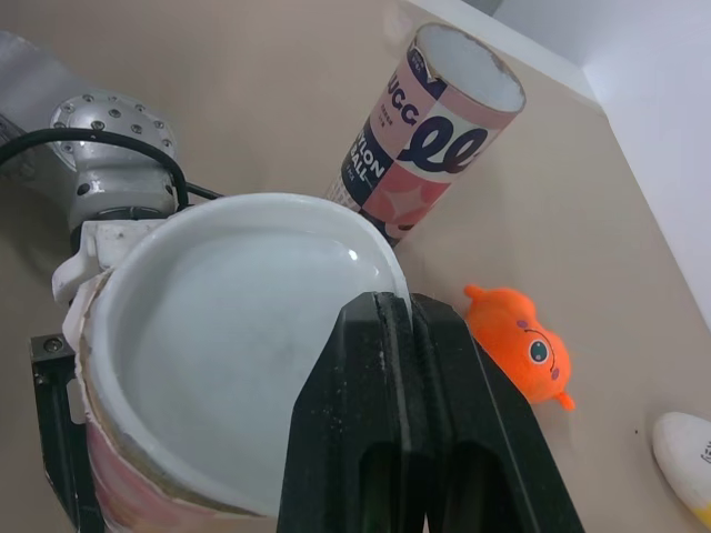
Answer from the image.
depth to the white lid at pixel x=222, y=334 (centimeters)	10.0
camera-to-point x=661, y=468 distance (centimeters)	34.3
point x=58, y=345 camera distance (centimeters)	17.0
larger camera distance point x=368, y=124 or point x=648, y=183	point x=648, y=183
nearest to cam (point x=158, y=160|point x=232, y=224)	point x=232, y=224
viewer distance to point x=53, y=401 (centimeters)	16.4
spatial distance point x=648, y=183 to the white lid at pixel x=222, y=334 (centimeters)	71.4
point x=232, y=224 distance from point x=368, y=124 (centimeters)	18.3
